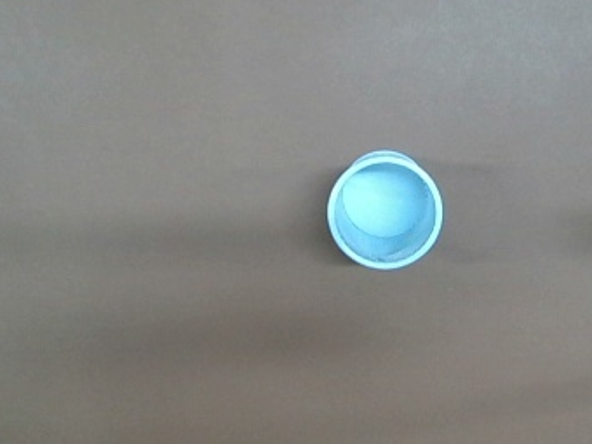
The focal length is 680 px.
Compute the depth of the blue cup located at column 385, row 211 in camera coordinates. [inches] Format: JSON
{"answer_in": 24.2}

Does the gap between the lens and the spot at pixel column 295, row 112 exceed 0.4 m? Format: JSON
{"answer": true}

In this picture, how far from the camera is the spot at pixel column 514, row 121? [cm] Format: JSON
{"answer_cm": 59.3}

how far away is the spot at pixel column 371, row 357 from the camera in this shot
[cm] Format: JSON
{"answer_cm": 64.5}

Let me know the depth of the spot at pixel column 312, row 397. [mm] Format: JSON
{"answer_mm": 660}

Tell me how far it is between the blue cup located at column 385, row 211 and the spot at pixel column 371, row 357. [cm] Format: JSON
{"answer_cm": 14.5}

